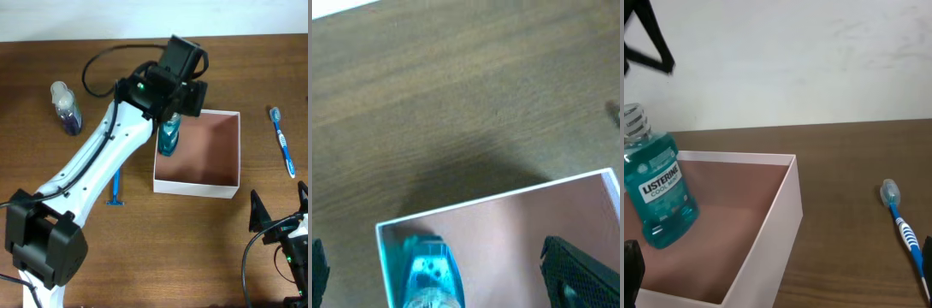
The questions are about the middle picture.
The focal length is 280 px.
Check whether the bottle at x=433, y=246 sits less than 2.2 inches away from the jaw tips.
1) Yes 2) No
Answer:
2
